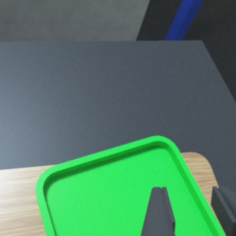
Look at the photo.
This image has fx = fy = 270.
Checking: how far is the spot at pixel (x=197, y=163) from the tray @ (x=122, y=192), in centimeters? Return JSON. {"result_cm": 9}
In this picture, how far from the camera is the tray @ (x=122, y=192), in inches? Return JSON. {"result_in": 10}
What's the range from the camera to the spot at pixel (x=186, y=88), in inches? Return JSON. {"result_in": 13}
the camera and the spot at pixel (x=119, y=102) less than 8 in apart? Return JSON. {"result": false}
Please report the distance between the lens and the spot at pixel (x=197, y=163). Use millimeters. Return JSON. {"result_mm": 282}
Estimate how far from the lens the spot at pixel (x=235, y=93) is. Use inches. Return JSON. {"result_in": 56}
